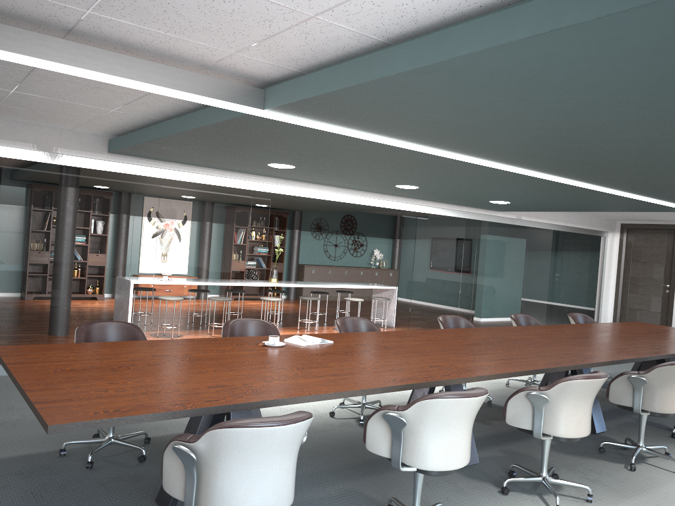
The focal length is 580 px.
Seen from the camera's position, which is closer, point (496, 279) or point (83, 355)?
point (83, 355)

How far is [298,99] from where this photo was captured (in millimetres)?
2809

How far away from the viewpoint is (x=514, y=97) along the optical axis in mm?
2459

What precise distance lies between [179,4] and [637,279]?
10.5 m

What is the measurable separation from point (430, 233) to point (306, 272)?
5.77 m

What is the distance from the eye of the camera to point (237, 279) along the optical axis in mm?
6378

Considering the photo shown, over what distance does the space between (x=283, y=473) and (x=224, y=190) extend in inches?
178

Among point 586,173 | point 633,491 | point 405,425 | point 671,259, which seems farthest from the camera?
point 671,259

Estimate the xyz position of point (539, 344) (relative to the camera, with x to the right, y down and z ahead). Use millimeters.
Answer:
(1547, 704, 4477)

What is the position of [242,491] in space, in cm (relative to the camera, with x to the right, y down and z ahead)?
(-32, 80, 197)

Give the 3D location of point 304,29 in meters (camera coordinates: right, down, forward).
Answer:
(-0.13, -0.88, 2.31)

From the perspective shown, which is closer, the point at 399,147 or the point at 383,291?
the point at 399,147

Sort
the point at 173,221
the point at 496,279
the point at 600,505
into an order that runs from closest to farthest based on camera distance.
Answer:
the point at 600,505, the point at 173,221, the point at 496,279

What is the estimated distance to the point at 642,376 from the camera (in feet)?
12.9

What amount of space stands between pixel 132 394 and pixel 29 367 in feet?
2.08

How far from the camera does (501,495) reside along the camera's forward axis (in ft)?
10.9

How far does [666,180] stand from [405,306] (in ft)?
13.3

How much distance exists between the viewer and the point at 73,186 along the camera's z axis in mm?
5325

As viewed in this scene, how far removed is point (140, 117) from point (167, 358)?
2180mm

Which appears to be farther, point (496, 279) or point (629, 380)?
point (496, 279)

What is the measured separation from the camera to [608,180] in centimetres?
466

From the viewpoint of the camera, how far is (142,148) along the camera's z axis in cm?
490

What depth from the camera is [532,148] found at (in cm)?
357
